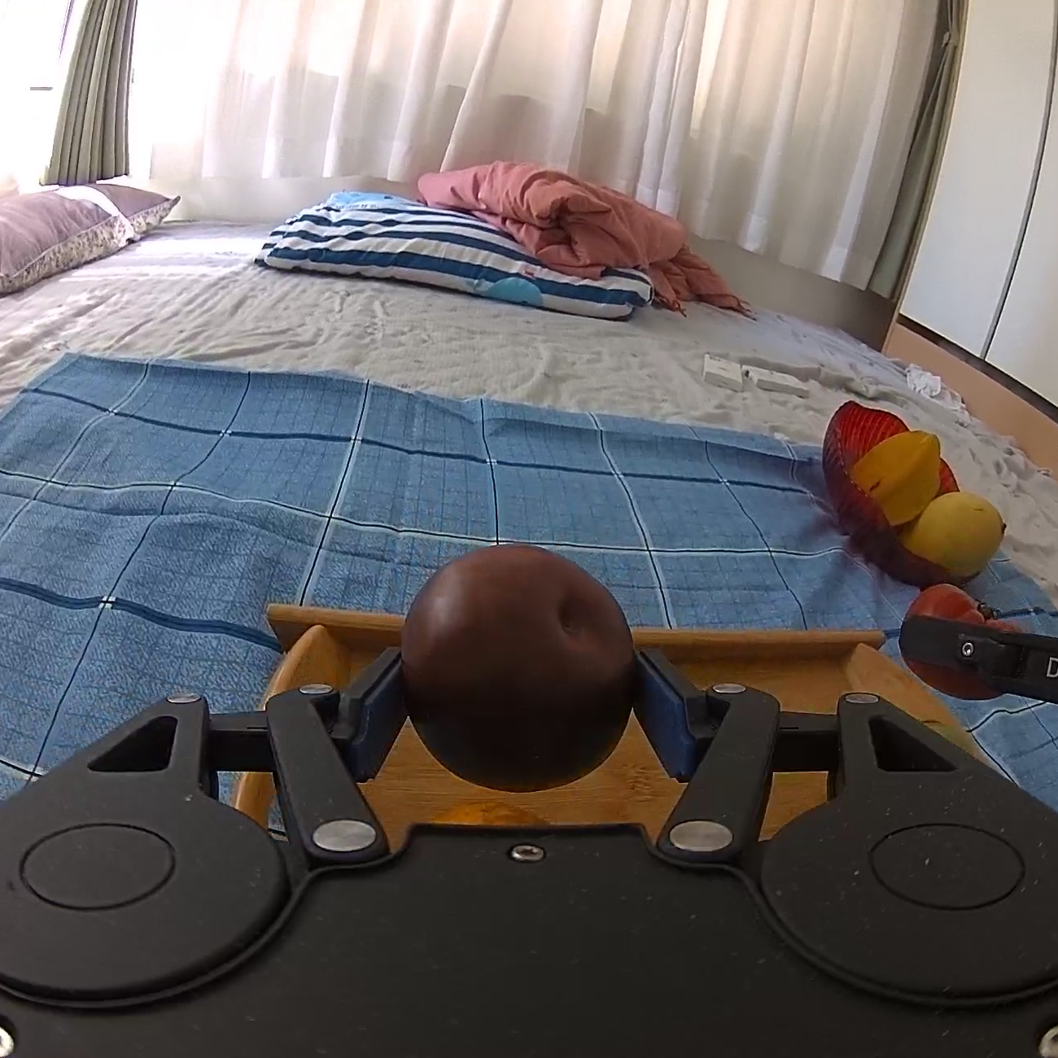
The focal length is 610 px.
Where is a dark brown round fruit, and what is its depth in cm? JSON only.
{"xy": [519, 668], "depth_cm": 12.2}
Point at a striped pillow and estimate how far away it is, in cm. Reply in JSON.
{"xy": [448, 253], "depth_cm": 94.7}
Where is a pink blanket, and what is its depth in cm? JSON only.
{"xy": [570, 212], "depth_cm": 95.2}
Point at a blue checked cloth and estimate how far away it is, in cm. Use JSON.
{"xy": [163, 505], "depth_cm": 33.2}
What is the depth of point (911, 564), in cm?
45.0
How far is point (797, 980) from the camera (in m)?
0.037
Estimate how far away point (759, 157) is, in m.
1.372
